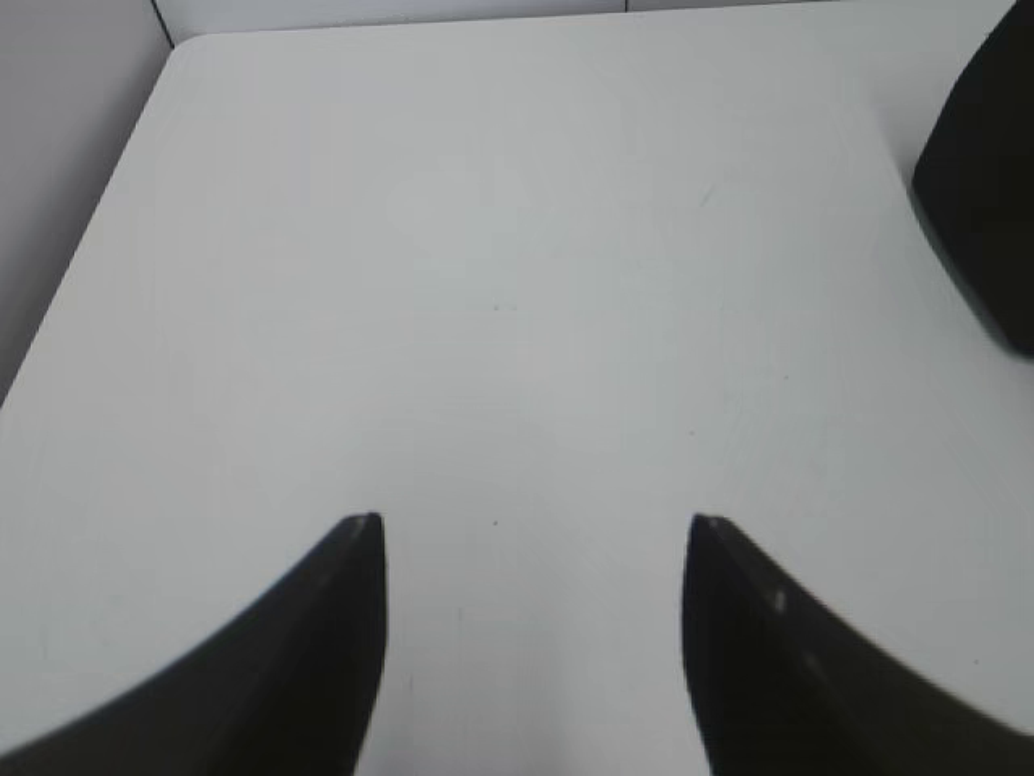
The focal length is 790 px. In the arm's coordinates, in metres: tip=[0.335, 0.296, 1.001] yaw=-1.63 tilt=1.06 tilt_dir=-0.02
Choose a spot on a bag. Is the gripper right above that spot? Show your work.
Bag: at (984, 180)
Spot straight below the gripper: below the picture
Offset right in the picture ~ 0.238 m
Offset up in the picture ~ 0.303 m
Picture right, in the arm's axes = (cos(yaw), sin(yaw)) = (cos(-1.63), sin(-1.63)) = (-0.059, -0.998)
Picture up, in the arm's axes = (-sin(yaw), cos(yaw)) = (0.998, -0.059)
Move = offset right * picture right + offset up * picture up = 0.238 * (-0.059, -0.998) + 0.303 * (0.998, -0.059) = (0.288, -0.255) m
Goal = tip + move = (0.335, 0.296) + (0.288, -0.255) = (0.623, 0.041) m
Distance to move = sqrt(0.288**2 + (-0.255)**2) = 0.385 m
Lined up (within 0.02 m)? 0.385 >= 0.02, so no
